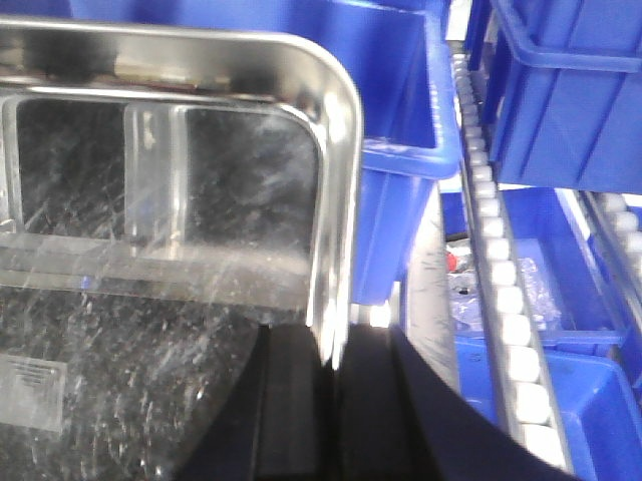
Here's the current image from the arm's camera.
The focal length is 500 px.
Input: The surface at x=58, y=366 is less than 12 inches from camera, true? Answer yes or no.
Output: Yes.
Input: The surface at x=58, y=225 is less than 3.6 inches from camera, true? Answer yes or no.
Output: No.
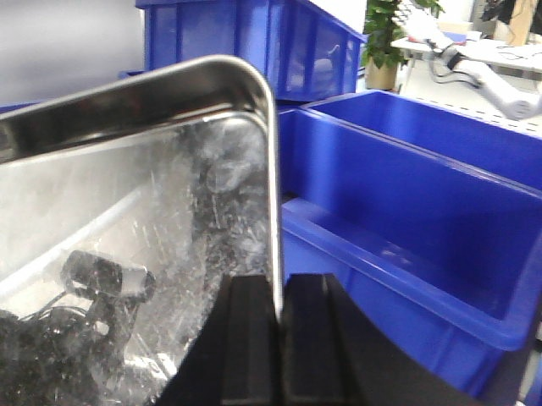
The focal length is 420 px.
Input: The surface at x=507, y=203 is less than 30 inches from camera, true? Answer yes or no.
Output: Yes.
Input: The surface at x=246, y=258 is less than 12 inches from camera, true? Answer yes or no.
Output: Yes.
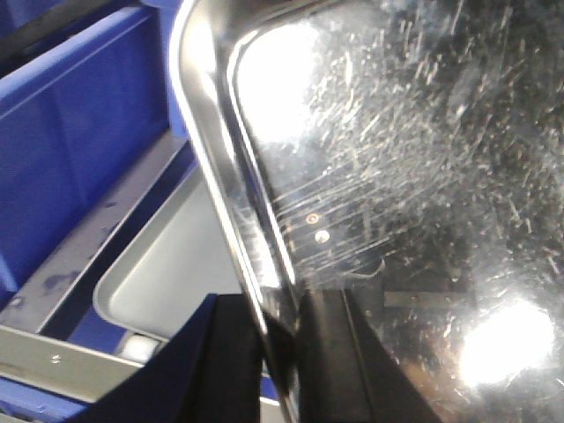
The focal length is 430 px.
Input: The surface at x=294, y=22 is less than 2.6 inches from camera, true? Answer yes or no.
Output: No.
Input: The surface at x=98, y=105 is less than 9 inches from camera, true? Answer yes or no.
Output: No.
